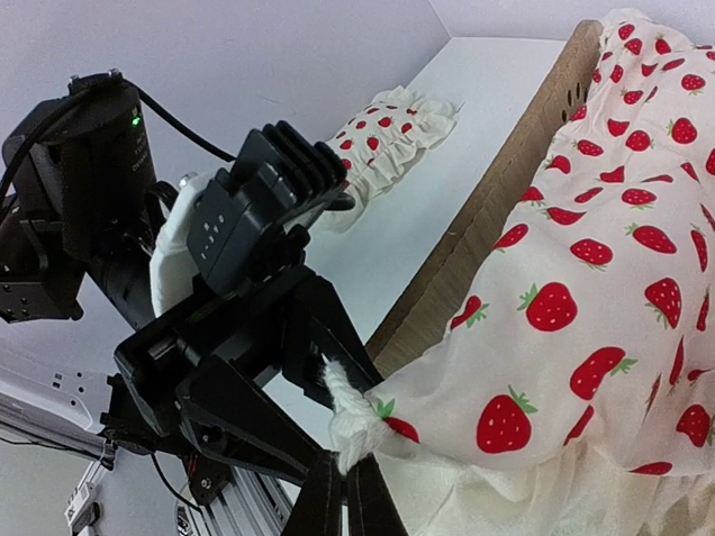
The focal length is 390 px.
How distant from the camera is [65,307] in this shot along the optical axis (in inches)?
6.96

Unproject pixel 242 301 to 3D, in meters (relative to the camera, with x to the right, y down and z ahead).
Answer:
(-0.048, 0.014, 0.155)

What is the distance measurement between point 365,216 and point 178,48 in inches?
13.87

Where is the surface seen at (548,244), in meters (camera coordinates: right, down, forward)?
(0.065, -0.008, 0.120)

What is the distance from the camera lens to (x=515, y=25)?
1.709 ft

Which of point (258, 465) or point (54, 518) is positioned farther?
point (54, 518)

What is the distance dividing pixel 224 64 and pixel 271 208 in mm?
499

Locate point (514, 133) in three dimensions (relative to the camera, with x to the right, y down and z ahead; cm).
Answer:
(10.4, -8.9, 23.1)

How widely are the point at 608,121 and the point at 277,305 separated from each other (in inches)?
8.84

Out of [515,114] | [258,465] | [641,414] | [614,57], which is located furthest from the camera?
[515,114]

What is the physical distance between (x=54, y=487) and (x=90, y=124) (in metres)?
0.908

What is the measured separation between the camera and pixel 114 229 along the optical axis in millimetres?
159

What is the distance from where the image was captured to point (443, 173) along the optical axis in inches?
18.53

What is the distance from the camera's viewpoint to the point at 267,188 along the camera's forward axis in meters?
0.090

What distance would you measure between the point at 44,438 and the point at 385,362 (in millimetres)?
681

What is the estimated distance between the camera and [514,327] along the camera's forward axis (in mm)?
105

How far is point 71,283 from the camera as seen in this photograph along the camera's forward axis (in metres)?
0.182

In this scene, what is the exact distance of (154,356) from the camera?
131mm

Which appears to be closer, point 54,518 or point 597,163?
point 597,163

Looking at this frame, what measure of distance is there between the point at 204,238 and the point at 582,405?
0.115 metres

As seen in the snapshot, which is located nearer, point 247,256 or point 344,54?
point 247,256

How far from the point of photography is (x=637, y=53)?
0.196m

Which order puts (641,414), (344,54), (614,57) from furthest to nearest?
(344,54), (614,57), (641,414)
